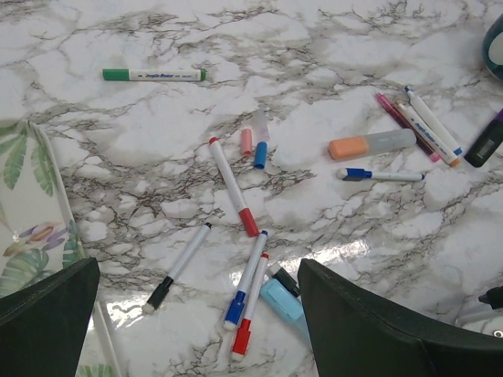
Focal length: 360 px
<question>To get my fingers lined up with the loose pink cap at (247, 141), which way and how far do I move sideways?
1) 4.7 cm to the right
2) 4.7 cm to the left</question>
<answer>1) 4.7 cm to the right</answer>
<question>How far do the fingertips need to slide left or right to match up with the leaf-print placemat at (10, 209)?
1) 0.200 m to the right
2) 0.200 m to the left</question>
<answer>2) 0.200 m to the left</answer>
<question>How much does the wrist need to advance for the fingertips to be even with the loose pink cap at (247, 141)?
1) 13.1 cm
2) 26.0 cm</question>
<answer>2) 26.0 cm</answer>
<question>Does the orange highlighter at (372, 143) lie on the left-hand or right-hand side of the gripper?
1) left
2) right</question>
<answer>2) right</answer>
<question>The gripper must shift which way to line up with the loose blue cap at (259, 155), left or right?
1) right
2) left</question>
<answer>1) right</answer>
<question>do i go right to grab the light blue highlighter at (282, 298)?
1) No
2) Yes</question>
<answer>2) Yes</answer>
